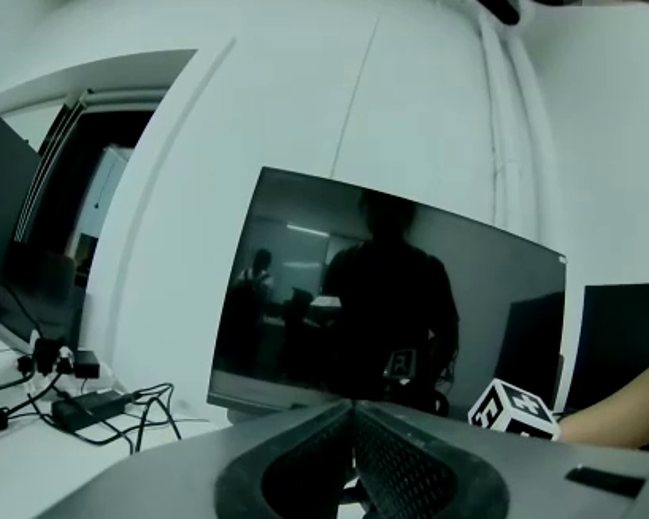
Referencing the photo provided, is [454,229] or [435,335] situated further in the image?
[454,229]

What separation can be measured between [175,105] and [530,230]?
1190 mm

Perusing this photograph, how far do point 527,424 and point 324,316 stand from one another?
26.7 centimetres

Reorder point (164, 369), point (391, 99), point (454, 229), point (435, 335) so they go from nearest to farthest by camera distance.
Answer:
point (435, 335)
point (454, 229)
point (164, 369)
point (391, 99)

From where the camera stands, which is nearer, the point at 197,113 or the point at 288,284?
the point at 288,284

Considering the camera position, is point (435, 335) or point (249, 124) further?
point (249, 124)

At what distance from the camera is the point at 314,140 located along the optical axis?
2.108 feet

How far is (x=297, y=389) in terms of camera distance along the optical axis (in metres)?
0.302

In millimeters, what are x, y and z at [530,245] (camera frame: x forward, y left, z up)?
(362, -387, 37)

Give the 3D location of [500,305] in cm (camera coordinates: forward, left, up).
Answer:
(33.7, -29.6, -7.3)

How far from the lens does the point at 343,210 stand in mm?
359

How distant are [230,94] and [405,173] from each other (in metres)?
0.581

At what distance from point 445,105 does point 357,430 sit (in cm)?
98.8

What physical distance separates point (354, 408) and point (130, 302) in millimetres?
640

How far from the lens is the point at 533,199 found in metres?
0.678

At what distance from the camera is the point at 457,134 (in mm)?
705

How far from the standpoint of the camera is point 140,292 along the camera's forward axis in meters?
0.514

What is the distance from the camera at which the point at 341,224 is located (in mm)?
354

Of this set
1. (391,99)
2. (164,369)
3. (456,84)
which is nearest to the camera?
(164,369)

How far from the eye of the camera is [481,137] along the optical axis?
0.716 m

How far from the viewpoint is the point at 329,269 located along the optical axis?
1.113 ft

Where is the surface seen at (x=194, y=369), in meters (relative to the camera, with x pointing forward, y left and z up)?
(0.486, 0.305, -0.244)

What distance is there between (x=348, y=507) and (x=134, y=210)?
76.5 cm
